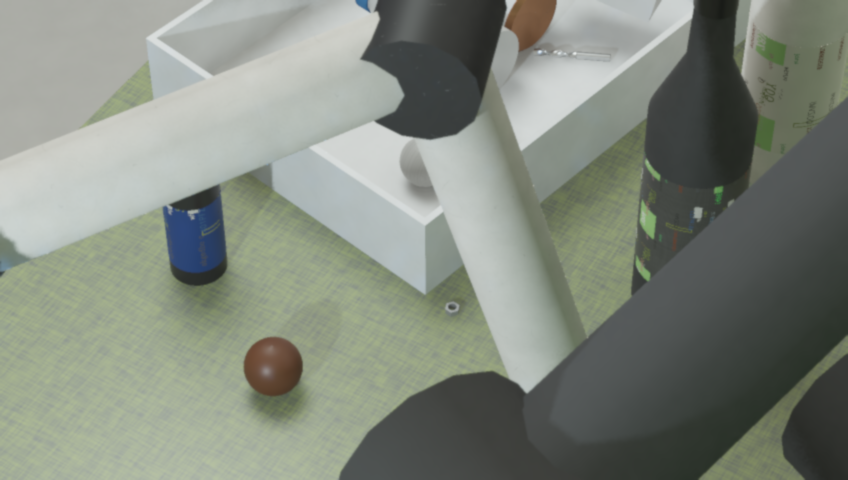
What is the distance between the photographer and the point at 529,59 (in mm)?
1870

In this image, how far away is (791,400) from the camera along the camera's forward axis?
1624 millimetres

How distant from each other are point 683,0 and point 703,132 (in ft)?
1.36

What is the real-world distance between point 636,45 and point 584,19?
0.05 m

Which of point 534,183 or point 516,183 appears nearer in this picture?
point 516,183

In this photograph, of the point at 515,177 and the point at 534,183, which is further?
the point at 534,183

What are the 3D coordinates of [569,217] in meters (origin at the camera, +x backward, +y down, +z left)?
(-1.749, -0.017, -0.112)

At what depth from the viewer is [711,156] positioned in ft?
5.04

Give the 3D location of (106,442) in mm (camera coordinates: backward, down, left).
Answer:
(-1600, 143, 224)

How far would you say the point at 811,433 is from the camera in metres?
1.38

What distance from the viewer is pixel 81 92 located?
10.161 feet

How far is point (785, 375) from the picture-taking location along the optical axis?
104.4cm

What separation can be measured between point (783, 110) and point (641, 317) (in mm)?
703

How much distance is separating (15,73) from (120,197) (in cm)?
203.5

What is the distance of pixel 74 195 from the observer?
44.65 inches

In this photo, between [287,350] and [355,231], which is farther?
[355,231]

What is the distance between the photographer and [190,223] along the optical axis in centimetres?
165.3
